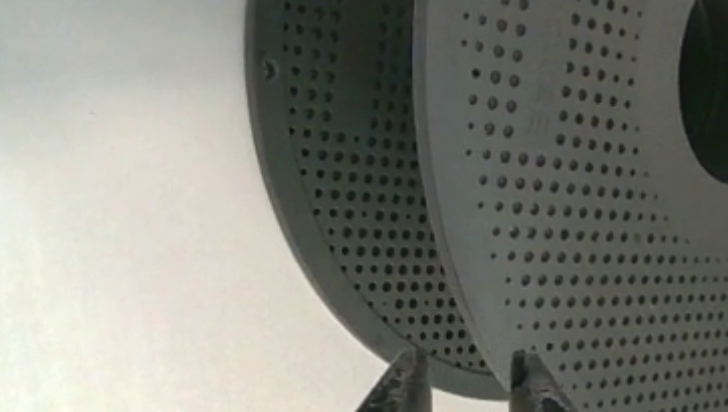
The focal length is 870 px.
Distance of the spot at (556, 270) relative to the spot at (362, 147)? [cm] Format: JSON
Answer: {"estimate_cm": 7}
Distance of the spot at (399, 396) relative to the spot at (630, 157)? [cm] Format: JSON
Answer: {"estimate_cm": 9}
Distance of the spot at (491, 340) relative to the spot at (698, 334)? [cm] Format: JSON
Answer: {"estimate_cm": 7}
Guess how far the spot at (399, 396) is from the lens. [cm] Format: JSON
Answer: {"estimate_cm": 12}
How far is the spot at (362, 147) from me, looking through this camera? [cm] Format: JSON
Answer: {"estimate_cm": 21}
